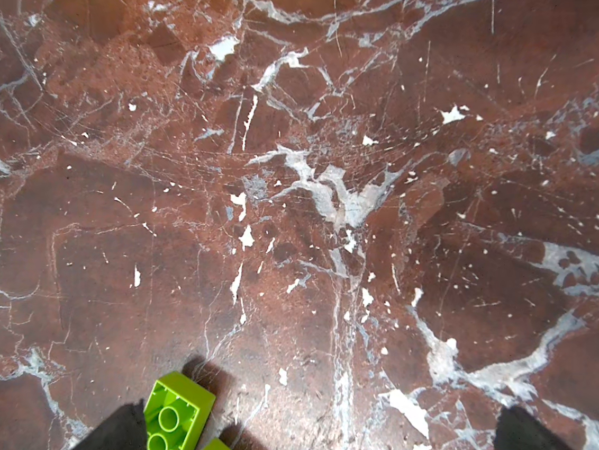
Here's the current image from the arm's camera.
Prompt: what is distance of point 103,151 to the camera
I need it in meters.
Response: 0.267

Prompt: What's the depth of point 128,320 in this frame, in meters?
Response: 0.249

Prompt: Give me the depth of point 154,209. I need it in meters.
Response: 0.251

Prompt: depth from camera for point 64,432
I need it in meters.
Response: 0.256

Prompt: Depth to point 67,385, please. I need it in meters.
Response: 0.258

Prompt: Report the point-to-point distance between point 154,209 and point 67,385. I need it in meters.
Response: 0.129

